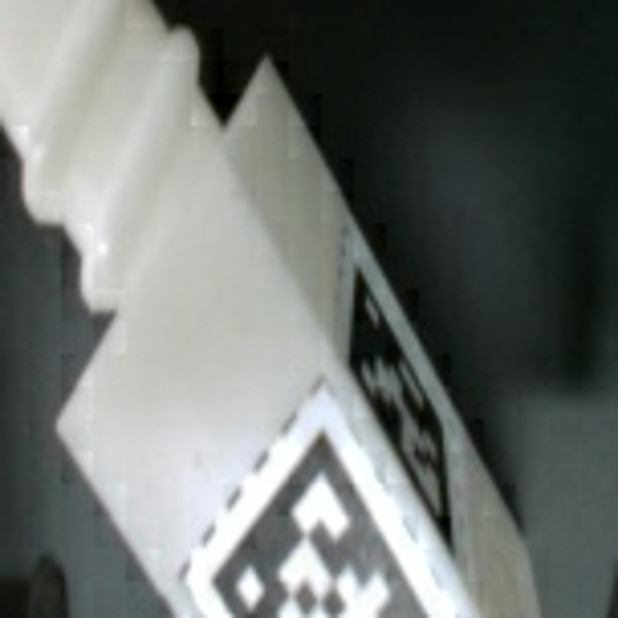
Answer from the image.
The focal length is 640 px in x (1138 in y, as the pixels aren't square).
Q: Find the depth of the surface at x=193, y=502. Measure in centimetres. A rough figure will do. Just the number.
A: 8
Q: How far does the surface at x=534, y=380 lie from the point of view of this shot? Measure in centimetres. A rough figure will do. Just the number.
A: 10
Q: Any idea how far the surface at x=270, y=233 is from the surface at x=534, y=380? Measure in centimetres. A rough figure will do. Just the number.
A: 5
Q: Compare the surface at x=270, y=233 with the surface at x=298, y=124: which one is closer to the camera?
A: surface at x=270, y=233
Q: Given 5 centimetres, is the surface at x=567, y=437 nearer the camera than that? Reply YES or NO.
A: NO.
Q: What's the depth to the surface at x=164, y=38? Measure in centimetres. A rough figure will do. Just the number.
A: 9
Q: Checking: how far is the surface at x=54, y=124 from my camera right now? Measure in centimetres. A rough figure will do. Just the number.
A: 8
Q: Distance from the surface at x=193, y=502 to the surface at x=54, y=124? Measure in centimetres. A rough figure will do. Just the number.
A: 3
